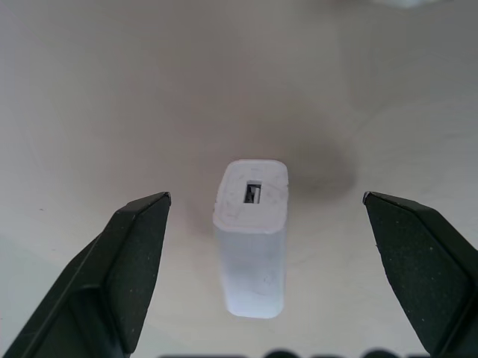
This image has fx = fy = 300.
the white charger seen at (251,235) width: 2 centimetres
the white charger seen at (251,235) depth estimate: 9 centimetres
